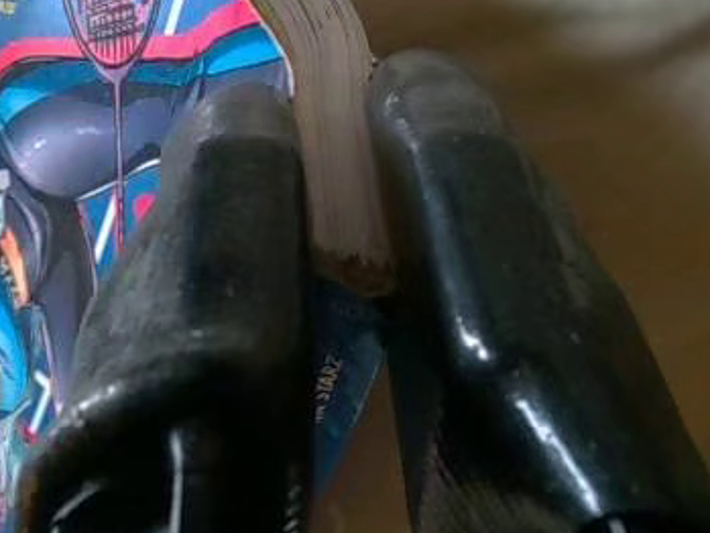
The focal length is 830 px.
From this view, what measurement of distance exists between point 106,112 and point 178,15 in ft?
0.104

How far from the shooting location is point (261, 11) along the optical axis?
0.382 feet

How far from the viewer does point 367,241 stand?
0.077 metres

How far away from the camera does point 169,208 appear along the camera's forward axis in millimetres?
65

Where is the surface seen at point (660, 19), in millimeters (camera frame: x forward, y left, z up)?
(130, -49, 40)

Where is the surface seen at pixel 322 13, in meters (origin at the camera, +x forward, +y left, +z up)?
(0.126, 0.006, 0.040)

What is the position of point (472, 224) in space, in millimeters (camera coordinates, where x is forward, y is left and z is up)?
(63, -9, 3)

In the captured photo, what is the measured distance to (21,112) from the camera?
6.98 inches

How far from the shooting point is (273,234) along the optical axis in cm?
6.2

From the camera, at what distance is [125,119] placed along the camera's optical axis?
150 millimetres

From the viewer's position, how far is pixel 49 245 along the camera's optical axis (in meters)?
0.178

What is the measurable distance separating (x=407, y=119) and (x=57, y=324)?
0.429 ft

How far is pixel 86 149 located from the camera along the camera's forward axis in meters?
0.161

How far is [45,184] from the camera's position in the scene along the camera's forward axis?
0.574 feet
